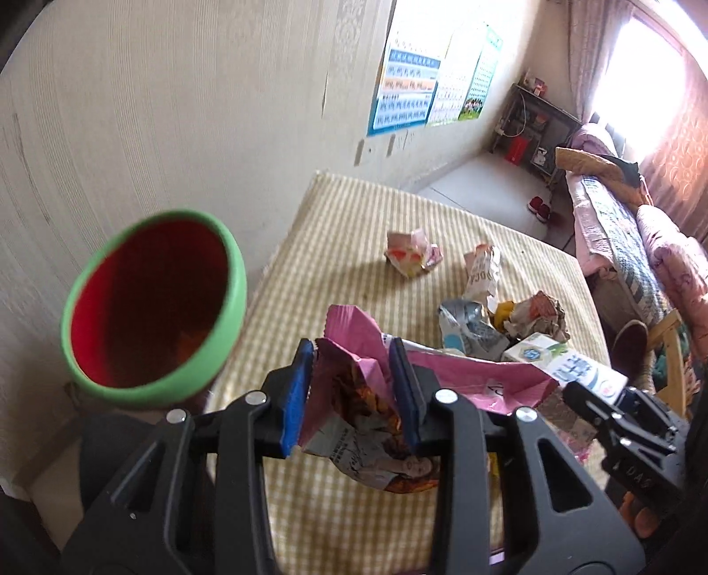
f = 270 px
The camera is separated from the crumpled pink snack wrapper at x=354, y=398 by eleven centimetres.
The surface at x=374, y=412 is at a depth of ten centimetres.
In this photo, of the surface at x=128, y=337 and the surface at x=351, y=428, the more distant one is the surface at x=128, y=337.
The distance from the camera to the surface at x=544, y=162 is one hundred eighty-nine centimetres.
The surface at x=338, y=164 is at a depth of seventy-two centimetres.
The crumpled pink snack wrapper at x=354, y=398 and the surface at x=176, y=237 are thirty-two centimetres apart.
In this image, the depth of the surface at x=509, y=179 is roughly one hundred seventy-six centimetres.
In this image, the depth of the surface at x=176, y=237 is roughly thirty centimetres.
